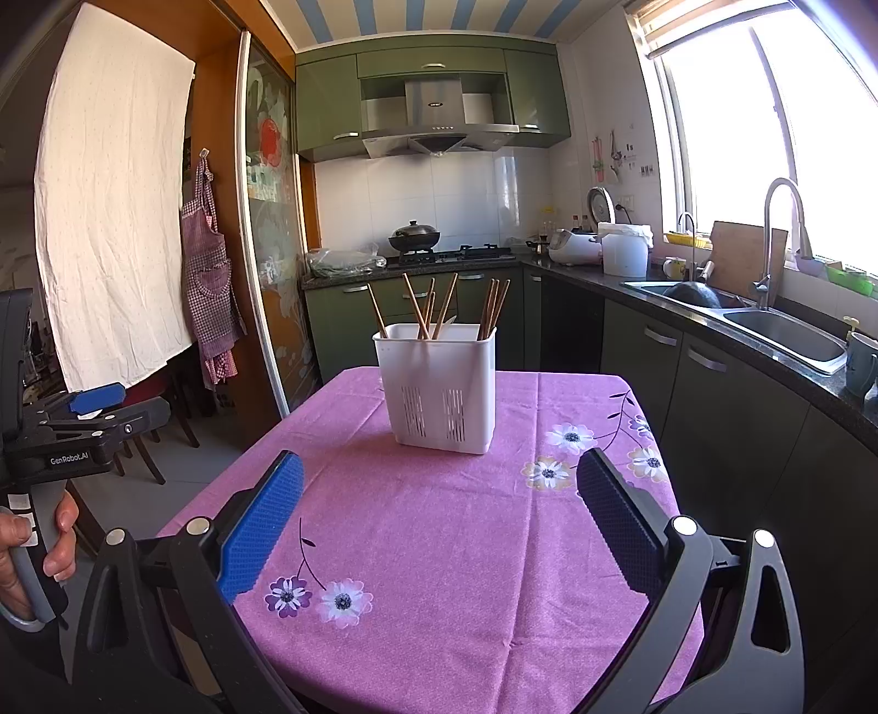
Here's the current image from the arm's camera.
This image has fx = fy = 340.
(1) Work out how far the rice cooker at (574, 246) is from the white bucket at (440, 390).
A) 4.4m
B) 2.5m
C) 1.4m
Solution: C) 1.4m
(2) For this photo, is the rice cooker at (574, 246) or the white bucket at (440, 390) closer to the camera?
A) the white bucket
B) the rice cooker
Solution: A) the white bucket
